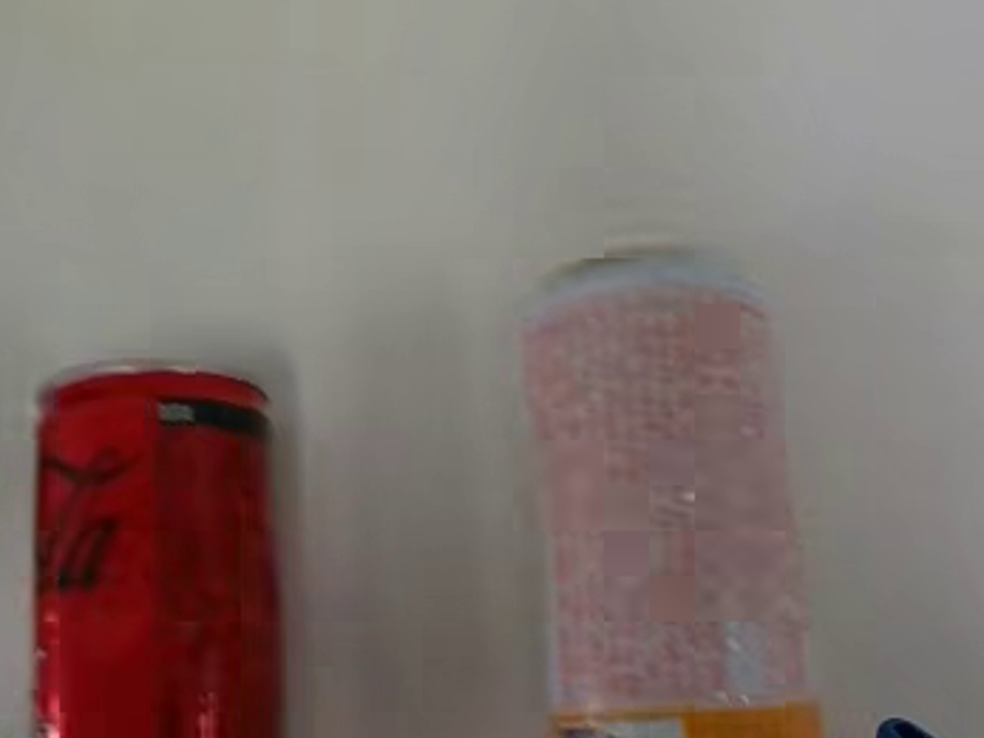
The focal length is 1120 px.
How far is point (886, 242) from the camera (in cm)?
25.9
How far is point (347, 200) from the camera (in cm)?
29.0
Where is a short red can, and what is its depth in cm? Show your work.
Position in the image: (165, 654)
Endpoints: (35, 624), (282, 624)
Span in the image = 282 - 35 = 247 px
Physical span ≈ 5.0 cm
Depth = focal length × physical span / span in the image = 1120 × 5.0 / 247 = 22.7 cm
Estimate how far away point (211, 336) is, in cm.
29.0
